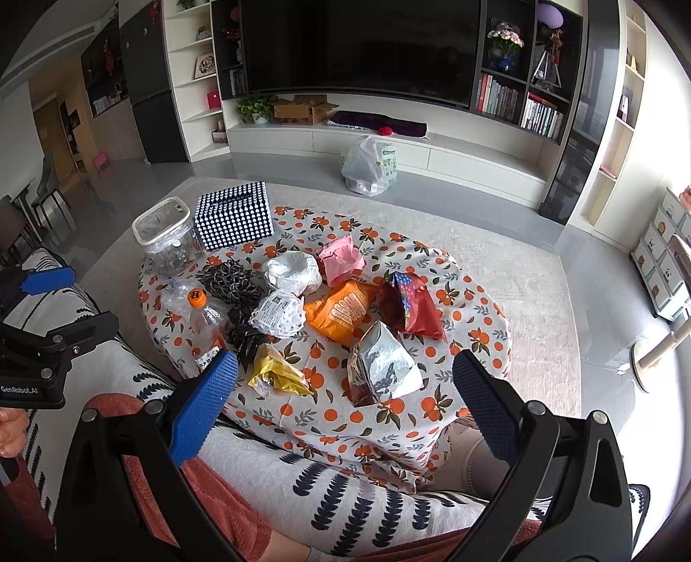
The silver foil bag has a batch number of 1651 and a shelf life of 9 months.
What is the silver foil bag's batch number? The silver foil bag's batch number is 1651.
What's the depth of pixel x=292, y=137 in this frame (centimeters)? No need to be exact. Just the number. 188
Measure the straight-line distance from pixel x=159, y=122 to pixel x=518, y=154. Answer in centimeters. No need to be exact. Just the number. 326
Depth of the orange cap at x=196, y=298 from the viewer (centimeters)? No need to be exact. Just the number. 38
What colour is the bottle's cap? The bottle's cap is orange.
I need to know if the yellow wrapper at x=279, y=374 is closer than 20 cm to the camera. No.
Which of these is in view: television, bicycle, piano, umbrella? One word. Television
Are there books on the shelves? Yes, there are books on the shelves.
